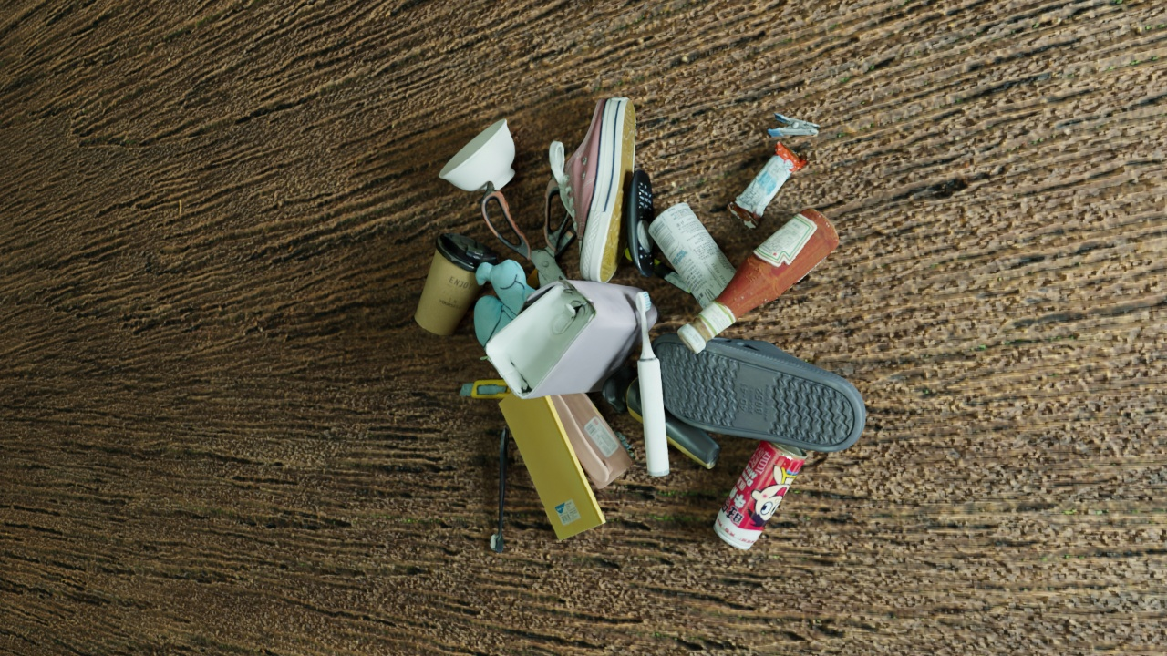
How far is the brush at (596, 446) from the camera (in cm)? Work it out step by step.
Opposite edges: (555, 395), (607, 485)
Physical span parallel to the image plane ≈ 13.4 cm
Span in pixels = sqrt((607 - 555)^2 + (485 - 395)^2) = 104 px
Focal length ≈ 840 px
Distance from the camera = focal length * physical span / span in pixels = 840 * 13.4 / 104 = 108.2 cm
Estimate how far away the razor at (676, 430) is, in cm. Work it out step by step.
Opposite edges: (611, 376), (713, 467)
Physical span parallel to the image plane ≈ 17.0 cm
Span in pixels = sqrt((713 - 611)^2 + (467 - 376)^2) = 137 px
Distance from the camera = focal length * physical span / span in pixels = 840 * 17.0 / 137 = 104.2 cm
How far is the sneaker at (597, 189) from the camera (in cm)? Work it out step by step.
Opposite edges: (600, 100), (590, 281)
Physical span parallel to the image plane ≈ 22.8 cm
Span in pixels = sqrt((600 - 590)^2 + (281 - 100)^2) = 181 px
Distance from the camera = focal length * physical span / span in pixels = 840 * 22.8 / 181 = 105.8 cm
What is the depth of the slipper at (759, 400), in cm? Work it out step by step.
Opposite edges: (660, 370), (866, 409)
Physical span parallel to the image plane ≈ 24.0 cm
Span in pixels = sqrt((866 - 660)^2 + (409 - 370)^2) = 210 px
Distance from the camera = focal length * physical span / span in pixels = 840 * 24.0 / 210 = 96.0 cm
